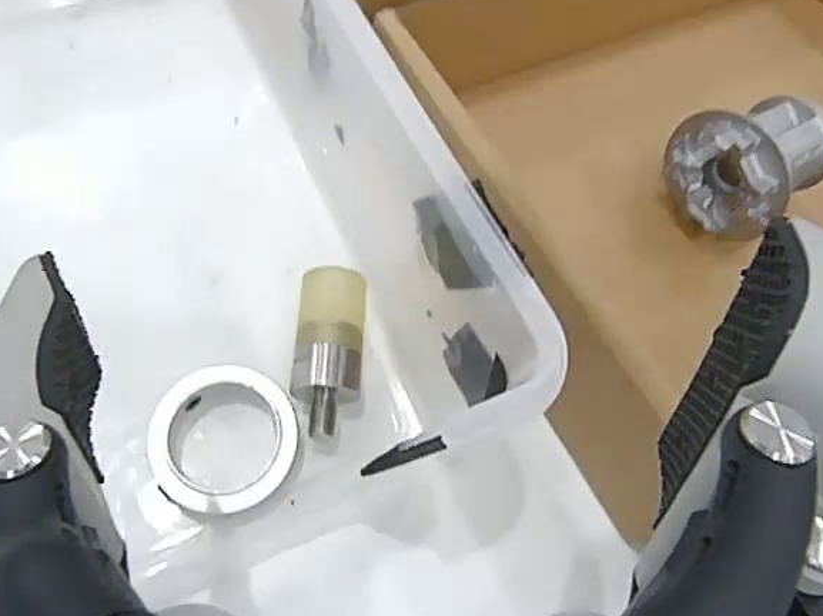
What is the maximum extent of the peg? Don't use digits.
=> Six centimetres
